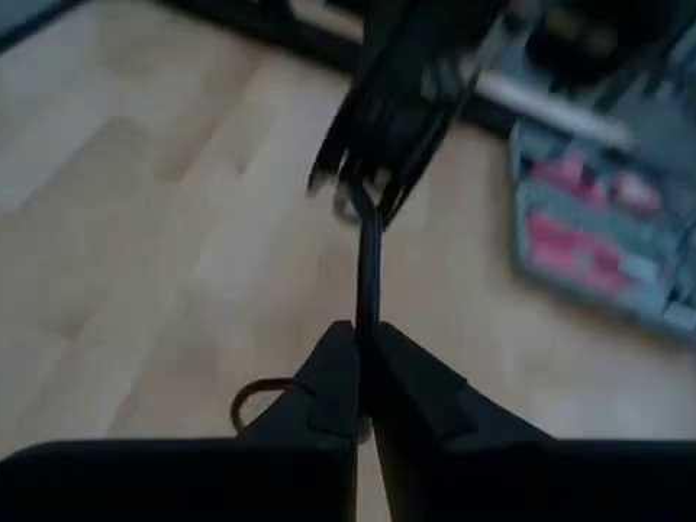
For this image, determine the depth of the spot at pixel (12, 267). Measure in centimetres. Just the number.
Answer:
28.3
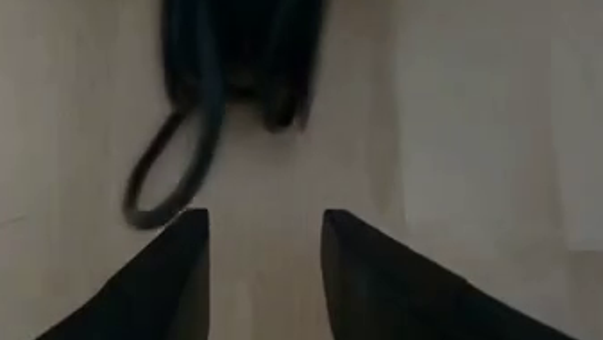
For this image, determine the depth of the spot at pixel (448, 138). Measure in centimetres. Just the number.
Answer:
17.4
